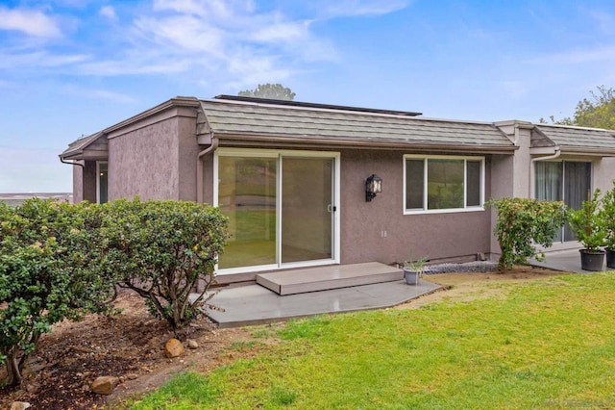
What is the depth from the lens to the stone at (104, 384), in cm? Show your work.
Edges: (91, 384), (117, 384)
Actual span across the line of sight ≈ 22.0 cm
Apparent span = 117 - 91 = 26 px
Focal length ≈ 440 px
Distance from the camera = focal length × actual span / apparent span = 440 × 22.0 / 26 = 372.3 cm
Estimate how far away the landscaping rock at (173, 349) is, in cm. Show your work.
Edges: (164, 348), (184, 348)
Actual span across the line of sight ≈ 20.0 cm
Apparent span = 184 - 164 = 20 px
Distance from the camera = focal length × actual span / apparent span = 440 × 20.0 / 20 = 440.0 cm
